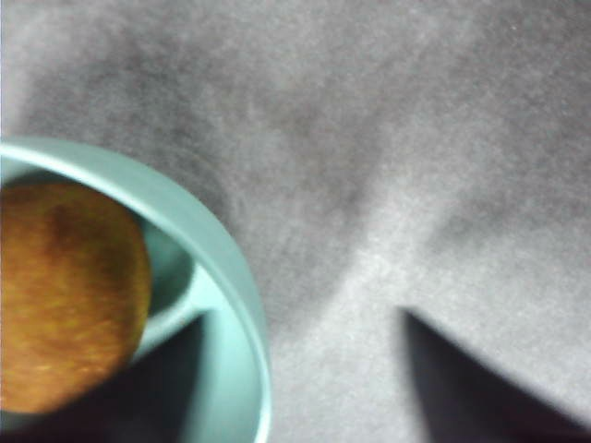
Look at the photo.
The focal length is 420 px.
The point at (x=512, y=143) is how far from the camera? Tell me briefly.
0.128 m, roughly.

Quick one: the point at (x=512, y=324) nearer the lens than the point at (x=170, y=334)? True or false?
false

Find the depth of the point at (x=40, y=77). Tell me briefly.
It's 0.128 m away.

